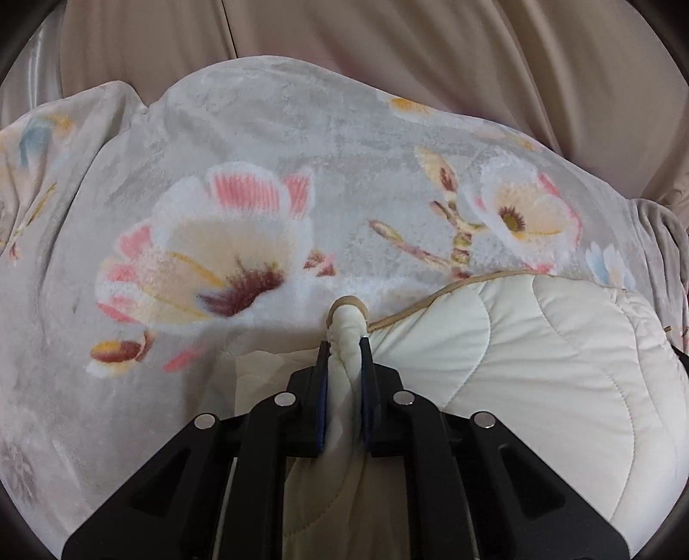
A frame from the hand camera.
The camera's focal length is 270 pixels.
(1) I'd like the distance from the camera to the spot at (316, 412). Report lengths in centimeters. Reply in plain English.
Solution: That's 7.5 cm.
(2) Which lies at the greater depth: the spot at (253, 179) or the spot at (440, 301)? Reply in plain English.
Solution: The spot at (253, 179) is the more distant one.
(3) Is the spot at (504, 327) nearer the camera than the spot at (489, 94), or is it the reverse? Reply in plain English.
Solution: The spot at (504, 327) sits closer.
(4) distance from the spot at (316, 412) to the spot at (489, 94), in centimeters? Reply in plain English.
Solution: Approximately 45.1 cm.
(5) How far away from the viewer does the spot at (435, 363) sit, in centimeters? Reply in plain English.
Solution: About 12.7 cm from the camera.
